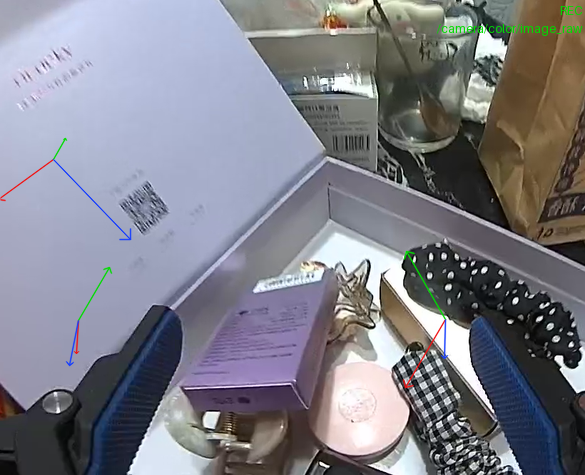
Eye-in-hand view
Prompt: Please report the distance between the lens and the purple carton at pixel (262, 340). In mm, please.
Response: The camera's distance to the purple carton at pixel (262, 340) comes out to 178 mm.

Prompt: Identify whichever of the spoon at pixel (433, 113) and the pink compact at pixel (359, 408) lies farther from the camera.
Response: Between the pink compact at pixel (359, 408) and the spoon at pixel (433, 113), the one that lies farther from the camera is the spoon.

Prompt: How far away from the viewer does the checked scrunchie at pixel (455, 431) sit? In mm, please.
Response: Relative to the camera, the checked scrunchie at pixel (455, 431) sits at a depth of 175 mm.

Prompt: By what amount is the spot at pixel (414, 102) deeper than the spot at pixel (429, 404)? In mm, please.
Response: Compared with the spot at pixel (429, 404), the spot at pixel (414, 102) is farther from the lens by 150 mm.

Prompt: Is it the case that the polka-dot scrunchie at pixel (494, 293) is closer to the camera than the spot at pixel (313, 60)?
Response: Yes.

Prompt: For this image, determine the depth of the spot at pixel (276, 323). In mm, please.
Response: The photo places the spot at pixel (276, 323) at a depth of 187 mm.

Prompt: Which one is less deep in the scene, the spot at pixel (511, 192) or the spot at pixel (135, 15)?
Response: Of the spot at pixel (511, 192) and the spot at pixel (135, 15), the one in front from the camera's view is the spot at pixel (135, 15).

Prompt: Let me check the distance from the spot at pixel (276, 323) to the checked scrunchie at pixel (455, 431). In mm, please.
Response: The actual distance between the spot at pixel (276, 323) and the checked scrunchie at pixel (455, 431) is close to 95 mm.

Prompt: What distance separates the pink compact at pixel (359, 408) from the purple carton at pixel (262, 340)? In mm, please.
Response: The estimated distance from the purple carton at pixel (262, 340) to the pink compact at pixel (359, 408) is 65 mm.

